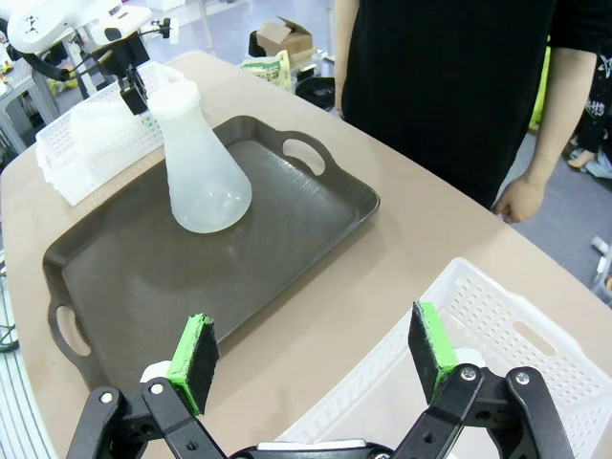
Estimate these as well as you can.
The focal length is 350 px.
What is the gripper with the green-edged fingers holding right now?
Nothing, it's open and empty.
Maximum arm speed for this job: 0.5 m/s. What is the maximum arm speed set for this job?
0.5 m/s
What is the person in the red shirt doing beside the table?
The shirt is black; they're just standing there.
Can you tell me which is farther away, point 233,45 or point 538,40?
point 233,45
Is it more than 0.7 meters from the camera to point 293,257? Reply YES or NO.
NO.
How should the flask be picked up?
Grip it gently around its narrow neck and keep it upright as you lift.
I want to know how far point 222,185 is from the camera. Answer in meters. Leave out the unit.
0.385
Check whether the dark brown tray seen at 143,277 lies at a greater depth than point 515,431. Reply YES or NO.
YES.
